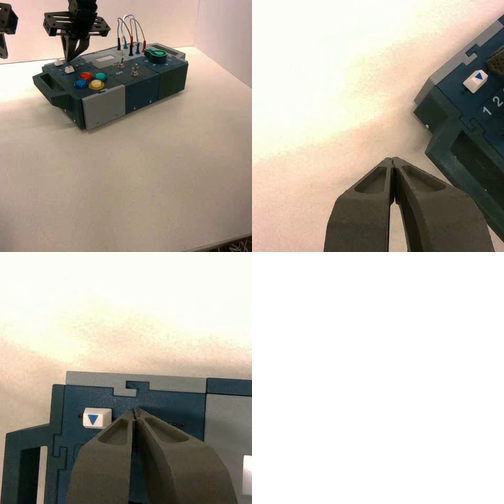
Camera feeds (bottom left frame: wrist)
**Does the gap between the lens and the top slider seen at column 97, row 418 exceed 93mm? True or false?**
true

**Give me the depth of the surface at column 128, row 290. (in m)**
0.250m or so.

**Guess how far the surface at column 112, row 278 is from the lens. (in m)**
The camera is 0.254m from the surface at column 112, row 278.

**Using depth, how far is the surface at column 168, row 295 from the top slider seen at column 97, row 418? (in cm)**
16.5cm

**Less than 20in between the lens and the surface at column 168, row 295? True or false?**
true

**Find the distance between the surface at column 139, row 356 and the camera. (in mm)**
Approximately 244mm.

